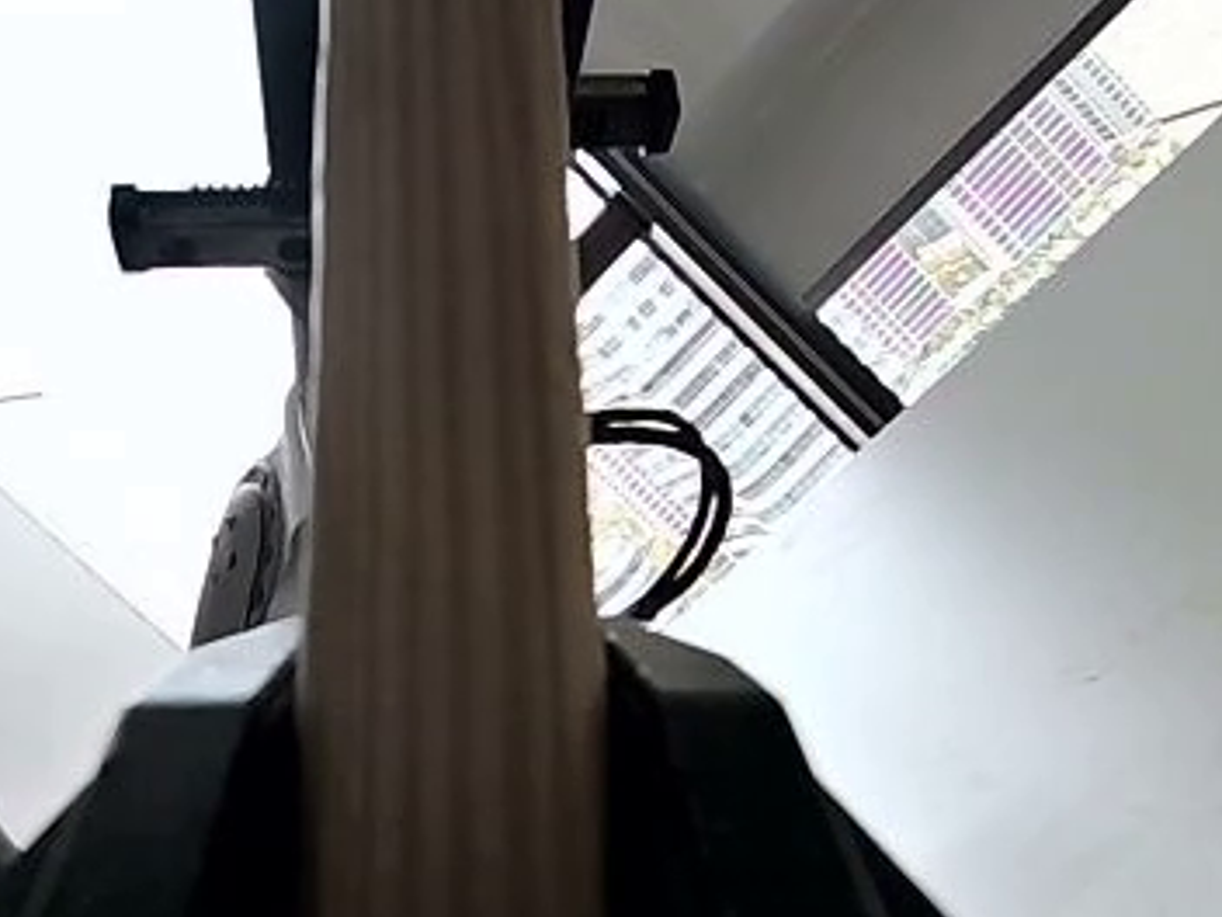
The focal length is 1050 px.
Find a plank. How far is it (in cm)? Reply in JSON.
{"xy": [453, 373], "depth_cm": 8.5}
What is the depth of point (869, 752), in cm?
33.1
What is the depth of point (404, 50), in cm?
9.4
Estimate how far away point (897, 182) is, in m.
1.420
